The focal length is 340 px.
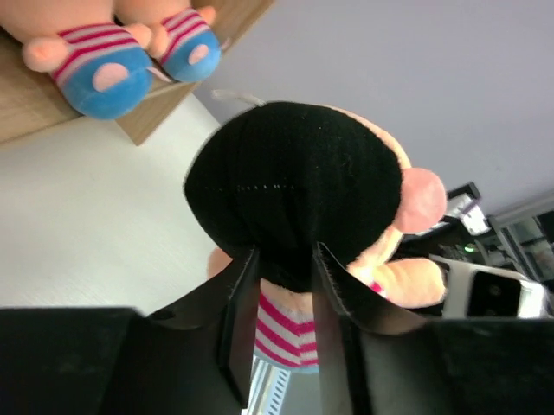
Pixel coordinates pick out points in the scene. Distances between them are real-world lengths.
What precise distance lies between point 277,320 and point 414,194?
98 mm

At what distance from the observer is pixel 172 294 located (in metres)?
0.552

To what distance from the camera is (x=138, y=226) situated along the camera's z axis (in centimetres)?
56.1

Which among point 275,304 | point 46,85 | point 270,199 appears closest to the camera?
point 270,199

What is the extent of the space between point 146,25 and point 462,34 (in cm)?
57.2

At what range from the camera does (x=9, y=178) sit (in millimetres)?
448

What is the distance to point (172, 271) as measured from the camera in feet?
1.869

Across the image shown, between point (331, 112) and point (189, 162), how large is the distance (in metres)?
0.594

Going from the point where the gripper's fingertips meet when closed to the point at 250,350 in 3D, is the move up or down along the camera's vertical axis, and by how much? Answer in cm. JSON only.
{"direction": "down", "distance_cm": 2.7}

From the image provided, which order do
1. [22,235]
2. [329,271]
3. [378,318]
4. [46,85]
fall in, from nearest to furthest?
[378,318] < [329,271] < [46,85] < [22,235]

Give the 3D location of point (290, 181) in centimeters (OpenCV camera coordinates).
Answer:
(0.4, -1.2, 14.6)

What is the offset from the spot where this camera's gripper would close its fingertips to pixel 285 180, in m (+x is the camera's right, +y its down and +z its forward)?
(0.001, -0.031, -0.003)

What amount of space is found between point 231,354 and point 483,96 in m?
0.794

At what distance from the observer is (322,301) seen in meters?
0.083

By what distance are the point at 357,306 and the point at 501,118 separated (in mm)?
799

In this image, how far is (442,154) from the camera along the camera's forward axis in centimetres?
78.7

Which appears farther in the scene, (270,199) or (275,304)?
(275,304)

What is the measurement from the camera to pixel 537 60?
62.7 cm

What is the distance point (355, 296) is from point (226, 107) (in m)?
0.836

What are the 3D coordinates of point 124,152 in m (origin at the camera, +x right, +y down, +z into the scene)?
(-0.280, -0.099, 0.599)

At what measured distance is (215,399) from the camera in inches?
2.73

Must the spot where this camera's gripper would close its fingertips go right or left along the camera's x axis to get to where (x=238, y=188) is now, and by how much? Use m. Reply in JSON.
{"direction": "left", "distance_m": 0.020}

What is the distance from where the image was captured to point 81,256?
0.473 metres

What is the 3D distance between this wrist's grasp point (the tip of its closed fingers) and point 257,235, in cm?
1.4

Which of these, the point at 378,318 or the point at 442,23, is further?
the point at 442,23

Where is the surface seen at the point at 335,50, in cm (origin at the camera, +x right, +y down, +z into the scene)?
(11.5, -33.6, 71.7)

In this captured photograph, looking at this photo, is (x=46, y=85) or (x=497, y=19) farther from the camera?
(x=497, y=19)
